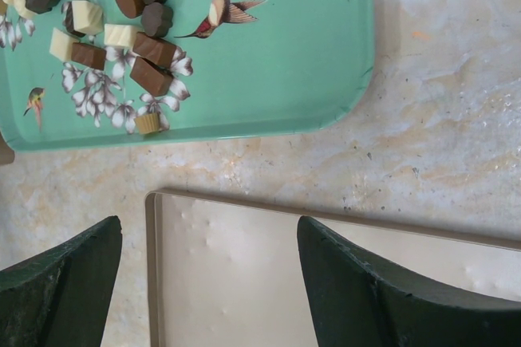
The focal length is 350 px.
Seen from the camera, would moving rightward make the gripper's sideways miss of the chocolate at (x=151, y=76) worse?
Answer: yes
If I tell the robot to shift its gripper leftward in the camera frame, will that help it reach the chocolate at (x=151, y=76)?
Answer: yes
